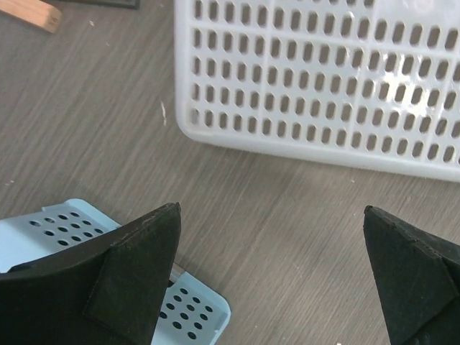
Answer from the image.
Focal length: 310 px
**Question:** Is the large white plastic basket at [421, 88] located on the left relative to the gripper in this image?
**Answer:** no

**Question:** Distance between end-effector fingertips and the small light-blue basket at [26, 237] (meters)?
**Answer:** 0.213 meters away.

